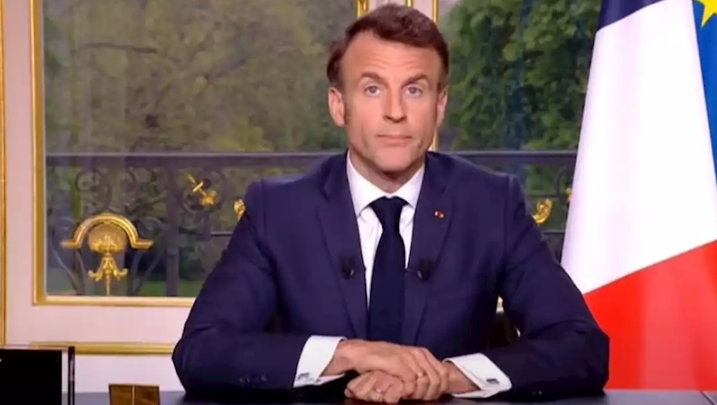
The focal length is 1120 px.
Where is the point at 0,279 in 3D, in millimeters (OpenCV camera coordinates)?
(-1262, 270, 3922)

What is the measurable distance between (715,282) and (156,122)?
1997mm

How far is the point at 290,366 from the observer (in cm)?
191

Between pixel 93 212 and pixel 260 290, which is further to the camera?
pixel 93 212

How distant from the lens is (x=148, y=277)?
157 inches

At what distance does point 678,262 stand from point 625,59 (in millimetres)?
555

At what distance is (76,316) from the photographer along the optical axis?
3958 millimetres

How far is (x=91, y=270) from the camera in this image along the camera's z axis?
157 inches

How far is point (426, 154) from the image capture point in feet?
7.70

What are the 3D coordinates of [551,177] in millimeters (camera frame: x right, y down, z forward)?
(675, -87, 3904)

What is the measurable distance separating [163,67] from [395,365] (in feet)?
7.55

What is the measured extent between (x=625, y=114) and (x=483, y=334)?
0.94m

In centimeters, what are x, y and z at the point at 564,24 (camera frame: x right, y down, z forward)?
(71, -61, 384)

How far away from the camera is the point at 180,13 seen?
3.89m

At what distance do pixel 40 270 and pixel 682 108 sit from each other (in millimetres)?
2292

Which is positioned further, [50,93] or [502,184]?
[50,93]

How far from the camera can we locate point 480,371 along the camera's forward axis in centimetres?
192

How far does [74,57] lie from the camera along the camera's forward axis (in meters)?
3.91

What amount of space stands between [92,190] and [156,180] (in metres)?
0.23

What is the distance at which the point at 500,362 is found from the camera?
1942 millimetres

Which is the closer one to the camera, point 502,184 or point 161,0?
point 502,184

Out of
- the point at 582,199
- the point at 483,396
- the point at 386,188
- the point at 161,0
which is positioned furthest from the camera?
the point at 161,0

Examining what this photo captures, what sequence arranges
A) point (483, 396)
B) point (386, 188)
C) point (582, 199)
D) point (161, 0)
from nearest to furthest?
point (483, 396) < point (386, 188) < point (582, 199) < point (161, 0)
